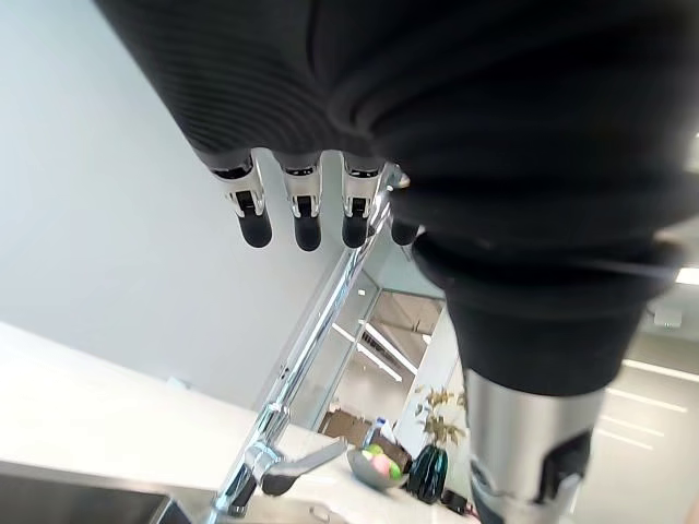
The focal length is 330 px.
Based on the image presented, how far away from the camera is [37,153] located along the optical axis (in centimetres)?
98.2

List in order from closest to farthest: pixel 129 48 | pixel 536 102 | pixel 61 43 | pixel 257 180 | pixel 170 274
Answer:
1. pixel 536 102
2. pixel 129 48
3. pixel 257 180
4. pixel 61 43
5. pixel 170 274

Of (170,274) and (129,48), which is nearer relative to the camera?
(129,48)

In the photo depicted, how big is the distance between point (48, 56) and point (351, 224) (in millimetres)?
1333

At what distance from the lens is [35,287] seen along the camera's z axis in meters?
1.02

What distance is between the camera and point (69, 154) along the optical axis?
1.04 metres

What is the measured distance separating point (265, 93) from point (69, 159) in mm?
1354

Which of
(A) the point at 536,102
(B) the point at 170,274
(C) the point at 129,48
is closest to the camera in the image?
(A) the point at 536,102

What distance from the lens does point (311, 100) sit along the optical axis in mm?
70

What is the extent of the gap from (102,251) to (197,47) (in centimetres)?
138.6

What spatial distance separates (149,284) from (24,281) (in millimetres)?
351

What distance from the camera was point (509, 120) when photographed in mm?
48

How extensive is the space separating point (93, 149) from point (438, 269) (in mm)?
1406

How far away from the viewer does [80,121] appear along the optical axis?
105.1 cm

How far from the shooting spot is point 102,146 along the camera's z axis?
1106 millimetres

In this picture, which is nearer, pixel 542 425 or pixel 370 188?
pixel 542 425

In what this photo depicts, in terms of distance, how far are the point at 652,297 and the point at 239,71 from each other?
8.7 centimetres

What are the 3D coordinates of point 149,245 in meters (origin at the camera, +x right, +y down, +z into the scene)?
(-0.796, -0.094, 1.264)

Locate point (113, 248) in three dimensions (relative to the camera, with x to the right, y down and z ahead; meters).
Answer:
(-0.868, -0.076, 1.176)

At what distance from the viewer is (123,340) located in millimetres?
1236

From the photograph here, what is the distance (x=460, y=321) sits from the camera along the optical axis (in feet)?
0.24

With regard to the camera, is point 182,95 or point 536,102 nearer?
point 536,102

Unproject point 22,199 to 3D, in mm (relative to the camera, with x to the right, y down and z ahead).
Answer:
(-989, -207, 969)
